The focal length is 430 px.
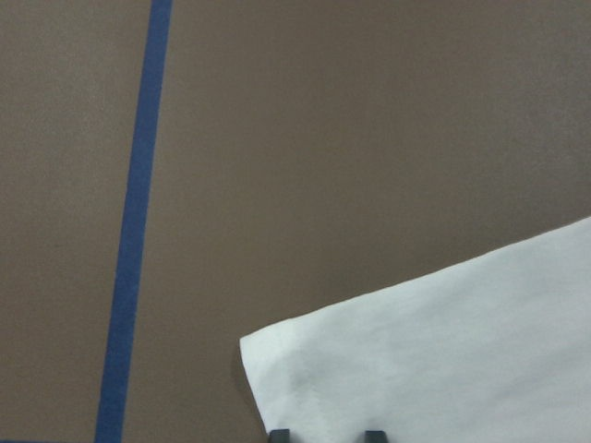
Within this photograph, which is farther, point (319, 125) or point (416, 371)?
point (319, 125)

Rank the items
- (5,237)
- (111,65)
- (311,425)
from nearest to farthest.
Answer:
(311,425) → (5,237) → (111,65)

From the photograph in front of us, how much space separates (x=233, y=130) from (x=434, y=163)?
0.284 feet

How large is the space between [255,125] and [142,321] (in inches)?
3.67

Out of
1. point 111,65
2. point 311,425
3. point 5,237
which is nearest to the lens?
point 311,425

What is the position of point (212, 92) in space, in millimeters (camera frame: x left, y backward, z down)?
(37, -192, -59)

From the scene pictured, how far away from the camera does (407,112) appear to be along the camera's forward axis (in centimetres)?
18.6

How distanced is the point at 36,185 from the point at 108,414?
0.10 meters

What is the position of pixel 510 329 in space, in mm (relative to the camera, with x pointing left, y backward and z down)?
(-80, -159, 39)

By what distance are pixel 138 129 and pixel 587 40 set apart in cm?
20.5

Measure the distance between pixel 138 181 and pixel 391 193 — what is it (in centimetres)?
10.6

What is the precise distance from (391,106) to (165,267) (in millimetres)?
117

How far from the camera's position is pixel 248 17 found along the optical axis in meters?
0.20

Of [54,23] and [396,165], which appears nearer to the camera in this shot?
[396,165]

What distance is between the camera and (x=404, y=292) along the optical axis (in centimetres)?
16.5

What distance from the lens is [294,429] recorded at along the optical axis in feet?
0.51

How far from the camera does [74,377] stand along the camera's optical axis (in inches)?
6.35

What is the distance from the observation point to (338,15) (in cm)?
20.0

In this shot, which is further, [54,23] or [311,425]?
[54,23]

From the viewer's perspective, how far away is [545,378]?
0.15 meters

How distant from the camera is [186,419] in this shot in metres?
0.16

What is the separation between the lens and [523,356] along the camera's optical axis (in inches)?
6.16

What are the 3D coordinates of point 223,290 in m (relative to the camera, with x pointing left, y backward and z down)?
(0.028, -0.168, 0.026)
